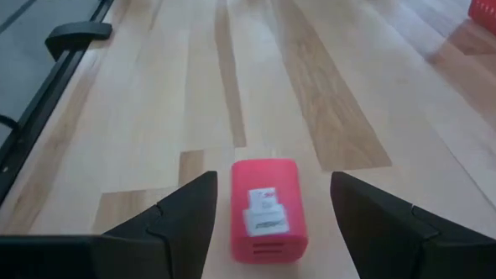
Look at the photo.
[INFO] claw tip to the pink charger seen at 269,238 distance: 23 mm
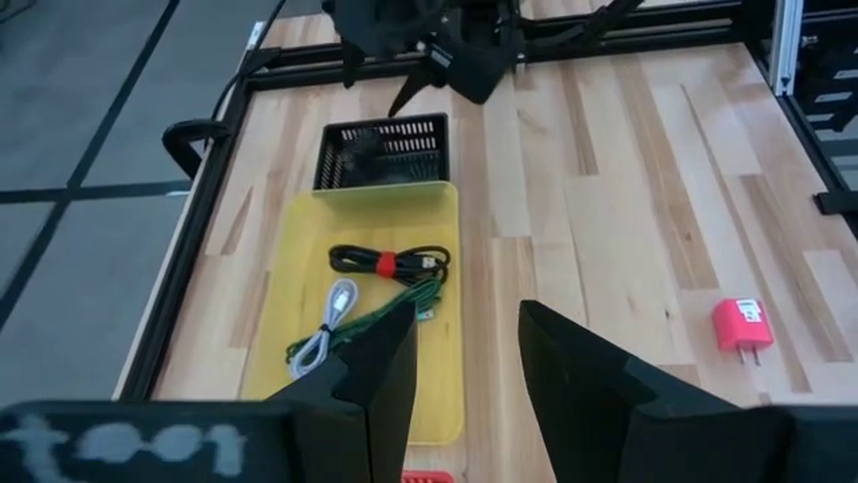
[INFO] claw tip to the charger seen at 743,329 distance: 371 mm
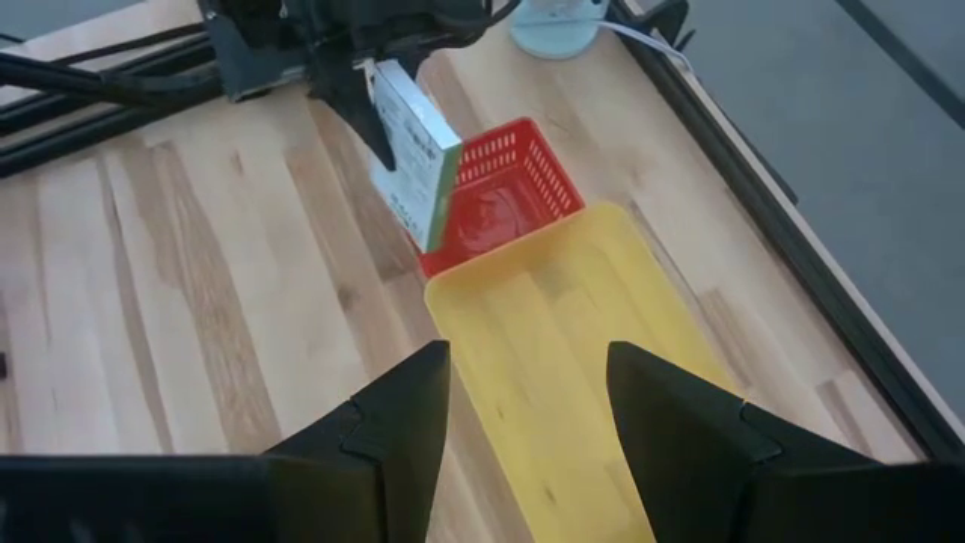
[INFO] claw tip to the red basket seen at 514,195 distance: 402 mm
